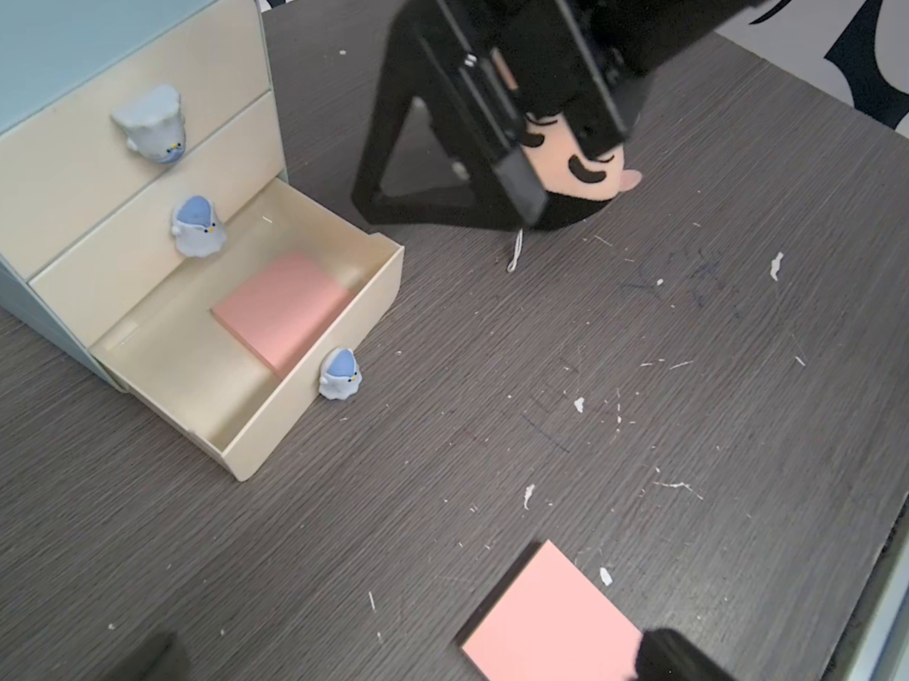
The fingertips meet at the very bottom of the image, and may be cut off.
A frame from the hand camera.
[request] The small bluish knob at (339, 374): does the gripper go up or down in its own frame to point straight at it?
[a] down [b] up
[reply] a
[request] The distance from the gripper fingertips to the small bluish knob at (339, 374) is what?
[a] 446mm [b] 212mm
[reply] b
